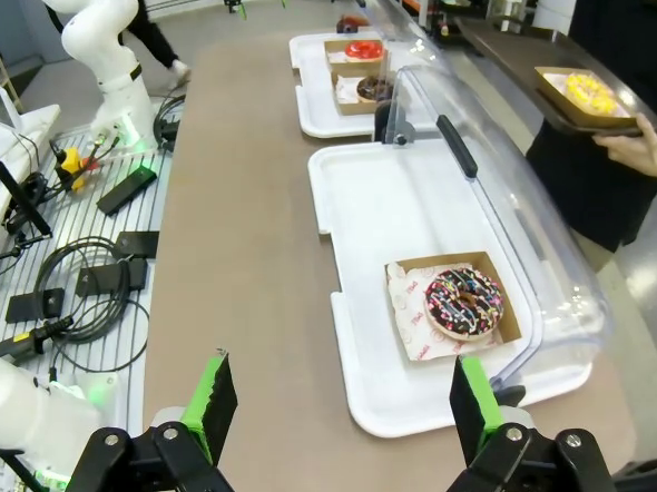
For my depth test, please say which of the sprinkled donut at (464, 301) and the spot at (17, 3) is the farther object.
The spot at (17, 3) is further away.
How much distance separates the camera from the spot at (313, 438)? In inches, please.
16 inches from the camera.
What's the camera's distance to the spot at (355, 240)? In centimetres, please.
Its depth is about 55 centimetres.
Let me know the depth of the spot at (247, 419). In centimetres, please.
About 41 centimetres.
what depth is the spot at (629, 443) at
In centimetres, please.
Depth: 36 centimetres.
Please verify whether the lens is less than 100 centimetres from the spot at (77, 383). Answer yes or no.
yes
